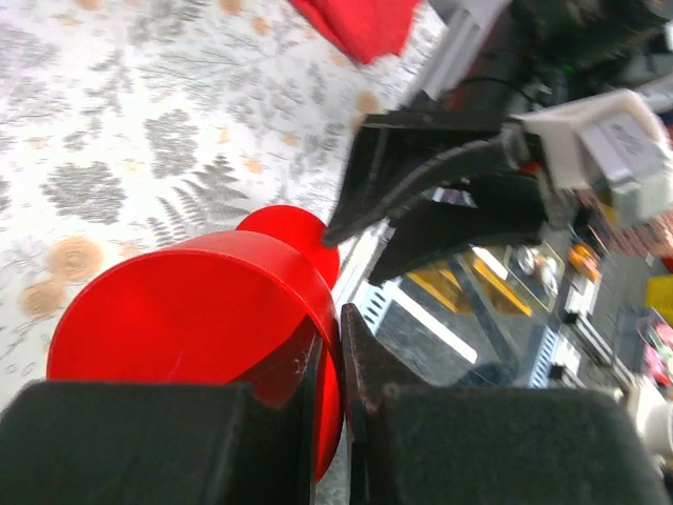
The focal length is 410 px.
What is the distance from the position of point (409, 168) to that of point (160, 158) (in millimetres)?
269

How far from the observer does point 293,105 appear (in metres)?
0.482

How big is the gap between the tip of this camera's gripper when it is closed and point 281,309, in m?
0.027

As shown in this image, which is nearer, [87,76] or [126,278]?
[126,278]

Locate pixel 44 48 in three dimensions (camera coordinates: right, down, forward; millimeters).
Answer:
(-253, -180, 348)

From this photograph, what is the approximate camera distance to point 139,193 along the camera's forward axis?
1.245 feet

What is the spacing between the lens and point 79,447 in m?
0.031

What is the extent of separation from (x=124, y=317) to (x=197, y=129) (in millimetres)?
323

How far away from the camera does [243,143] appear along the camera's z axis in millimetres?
442

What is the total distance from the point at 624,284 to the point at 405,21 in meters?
3.059

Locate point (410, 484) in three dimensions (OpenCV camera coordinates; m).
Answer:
(0.005, 0.016, 0.029)

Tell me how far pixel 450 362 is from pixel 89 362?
53.2 centimetres

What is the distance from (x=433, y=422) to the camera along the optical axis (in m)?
0.032

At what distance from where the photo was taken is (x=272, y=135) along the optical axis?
1.519ft

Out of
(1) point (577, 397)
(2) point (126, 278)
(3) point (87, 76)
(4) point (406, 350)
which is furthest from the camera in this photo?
(4) point (406, 350)

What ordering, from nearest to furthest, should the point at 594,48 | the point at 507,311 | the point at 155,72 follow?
1. the point at 594,48
2. the point at 155,72
3. the point at 507,311

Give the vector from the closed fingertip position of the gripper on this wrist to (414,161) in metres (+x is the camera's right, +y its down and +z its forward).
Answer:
(0.048, -0.075, 0.088)

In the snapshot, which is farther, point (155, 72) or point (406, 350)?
point (406, 350)

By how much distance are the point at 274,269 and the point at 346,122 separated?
443 millimetres

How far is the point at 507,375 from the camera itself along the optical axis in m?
0.660

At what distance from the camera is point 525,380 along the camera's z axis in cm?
68.5

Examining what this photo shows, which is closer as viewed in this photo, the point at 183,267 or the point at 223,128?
the point at 183,267

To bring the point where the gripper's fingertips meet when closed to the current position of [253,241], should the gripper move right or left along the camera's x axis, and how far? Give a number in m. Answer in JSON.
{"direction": "left", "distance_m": 0.025}

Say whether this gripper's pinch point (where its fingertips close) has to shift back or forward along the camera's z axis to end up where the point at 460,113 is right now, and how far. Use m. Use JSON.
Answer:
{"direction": "forward", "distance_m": 0.074}

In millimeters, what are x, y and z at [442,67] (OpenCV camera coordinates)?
(163, -300, 640)

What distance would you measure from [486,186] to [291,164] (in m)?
0.271

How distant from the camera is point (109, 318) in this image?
0.134m
